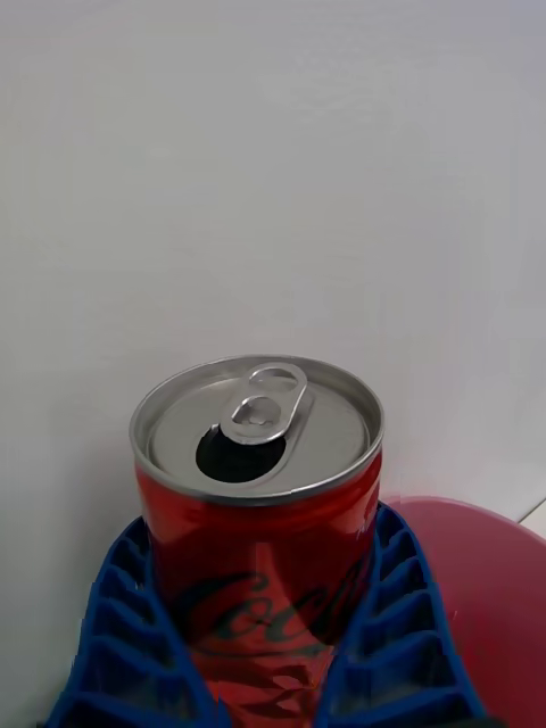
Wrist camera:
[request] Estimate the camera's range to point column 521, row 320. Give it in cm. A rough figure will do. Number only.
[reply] 36
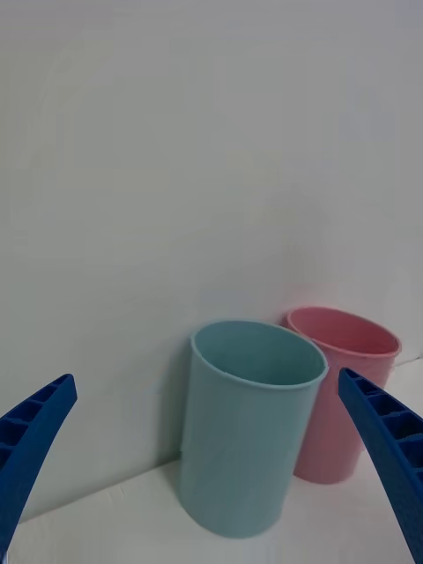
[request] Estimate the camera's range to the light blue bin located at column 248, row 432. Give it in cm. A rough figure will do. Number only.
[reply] 37
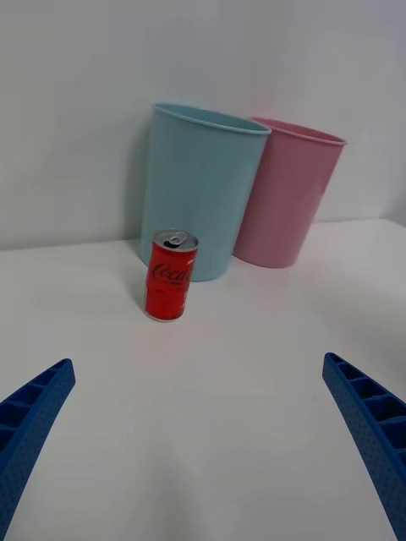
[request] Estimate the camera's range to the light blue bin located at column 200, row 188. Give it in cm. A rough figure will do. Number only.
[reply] 42
